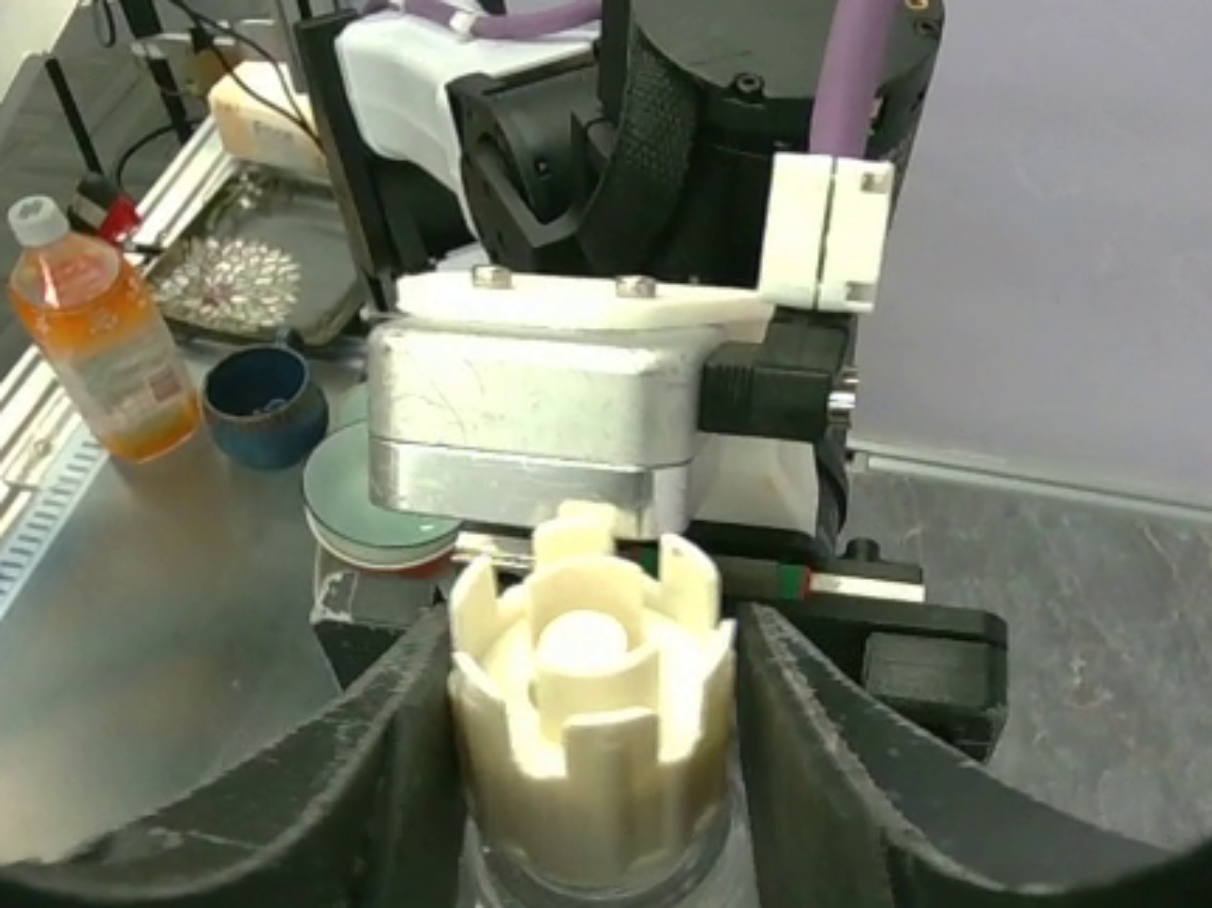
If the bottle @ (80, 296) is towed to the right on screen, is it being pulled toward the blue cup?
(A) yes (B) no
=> A
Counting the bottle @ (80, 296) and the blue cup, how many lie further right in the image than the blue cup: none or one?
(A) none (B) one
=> A
